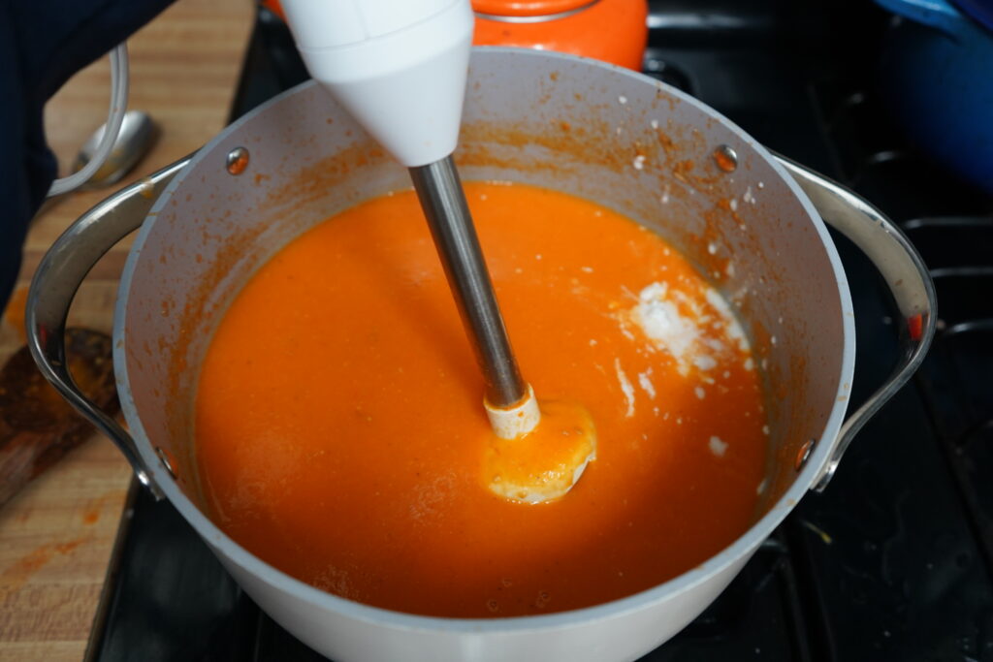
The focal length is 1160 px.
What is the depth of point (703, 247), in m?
0.608
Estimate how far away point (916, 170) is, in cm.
68.0
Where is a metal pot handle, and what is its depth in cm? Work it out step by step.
Location: (65, 288)
Endpoints: (77, 410), (107, 199)
Apparent span = √((107 − 77)² + (410 − 199)²) = 213 px
Physical span ≈ 8.3 cm
Depth = focal length × physical span ÷ apparent span = 1160 × 8.3 ÷ 213 = 45.2 cm
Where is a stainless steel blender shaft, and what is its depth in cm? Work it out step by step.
Location: (467, 277)
Endpoints: (430, 164), (511, 404)
Apparent span = √((511 − 430)² + (404 − 164)²) = 253 px
Physical span ≈ 9.4 cm
Depth = focal length × physical span ÷ apparent span = 1160 × 9.4 ÷ 253 = 43.1 cm
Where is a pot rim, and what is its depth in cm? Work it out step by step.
Location: (510, 622)
Endpoints: (133, 433), (843, 404)
Apparent span = √((843 − 133)² + (433 − 404)²) = 711 px
Physical span ≈ 23.9 cm
Depth = focal length × physical span ÷ apparent span = 1160 × 23.9 ÷ 711 = 39.0 cm
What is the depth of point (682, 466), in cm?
53.0
